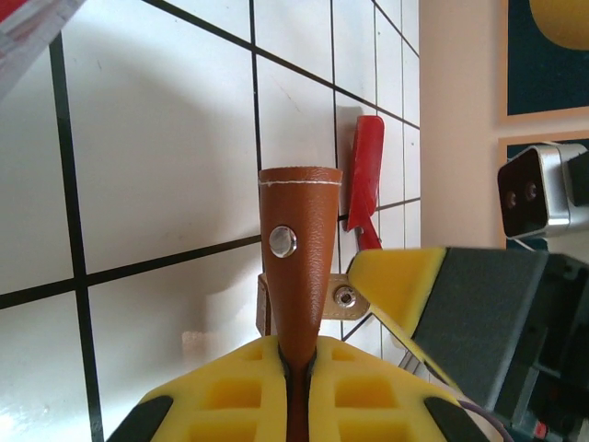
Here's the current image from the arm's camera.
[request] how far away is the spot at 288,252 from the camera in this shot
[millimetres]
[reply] 75 millimetres
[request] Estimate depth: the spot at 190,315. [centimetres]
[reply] 15.6 centimetres
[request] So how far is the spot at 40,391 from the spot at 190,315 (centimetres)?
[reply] 5.9 centimetres
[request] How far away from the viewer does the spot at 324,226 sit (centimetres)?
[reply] 7.6 centimetres
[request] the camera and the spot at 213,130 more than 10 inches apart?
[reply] no
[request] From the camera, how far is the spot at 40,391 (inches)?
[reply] 4.2 inches
